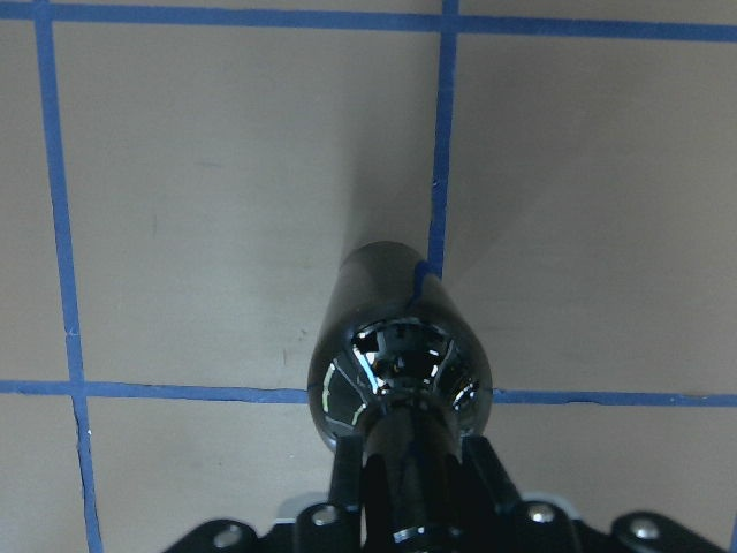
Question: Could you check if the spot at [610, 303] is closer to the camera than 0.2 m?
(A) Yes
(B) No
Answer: (B) No

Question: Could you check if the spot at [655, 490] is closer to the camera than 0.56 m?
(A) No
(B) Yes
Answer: (B) Yes

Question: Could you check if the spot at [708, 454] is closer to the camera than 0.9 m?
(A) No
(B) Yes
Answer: (B) Yes

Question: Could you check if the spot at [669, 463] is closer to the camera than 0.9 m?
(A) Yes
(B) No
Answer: (A) Yes

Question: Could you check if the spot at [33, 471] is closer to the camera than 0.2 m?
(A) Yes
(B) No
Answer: (B) No

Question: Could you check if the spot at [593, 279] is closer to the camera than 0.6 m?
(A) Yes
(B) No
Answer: (A) Yes

